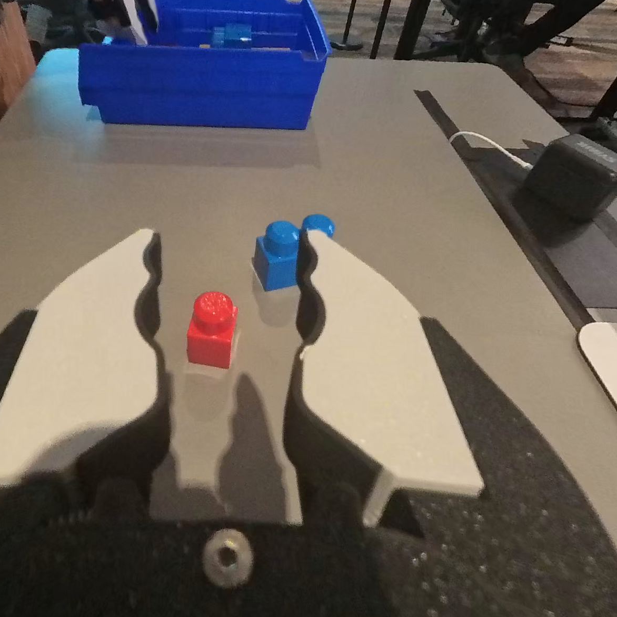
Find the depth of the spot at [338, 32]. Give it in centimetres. About 284.5 cm.
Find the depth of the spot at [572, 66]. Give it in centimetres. About 292.2 cm.
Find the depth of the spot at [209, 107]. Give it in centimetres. About 49.1 cm.
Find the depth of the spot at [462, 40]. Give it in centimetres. About 245.2 cm.
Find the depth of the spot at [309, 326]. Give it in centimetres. About 10.5 cm.
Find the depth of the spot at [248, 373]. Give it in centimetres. About 31.9 cm.
